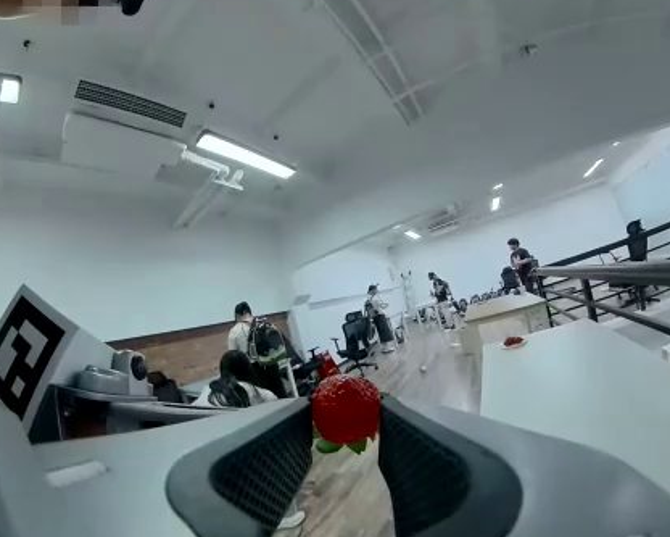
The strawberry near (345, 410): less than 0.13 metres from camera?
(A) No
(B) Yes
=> B
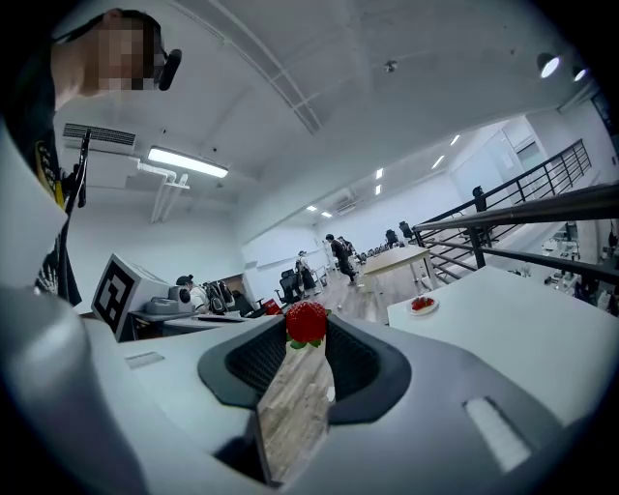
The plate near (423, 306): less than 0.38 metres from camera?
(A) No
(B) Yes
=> A
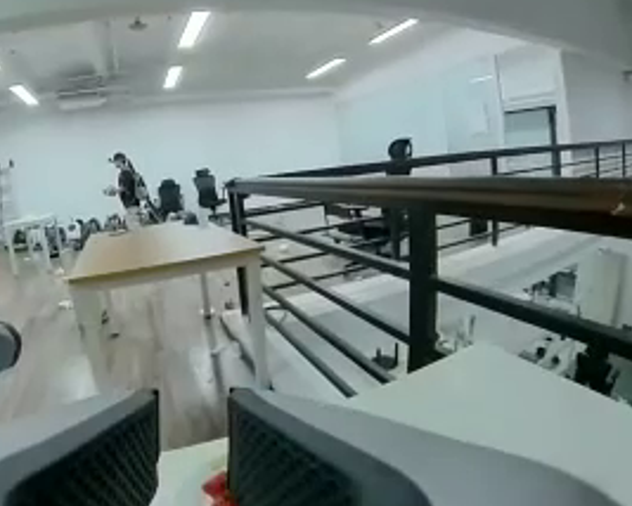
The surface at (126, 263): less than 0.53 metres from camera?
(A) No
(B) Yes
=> A
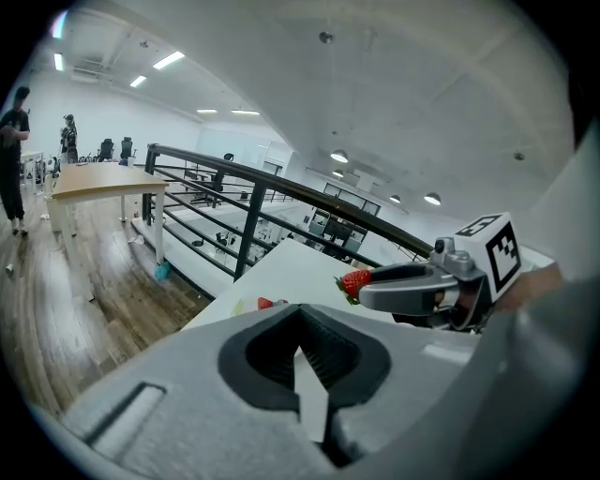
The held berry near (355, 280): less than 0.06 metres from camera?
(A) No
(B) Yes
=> A
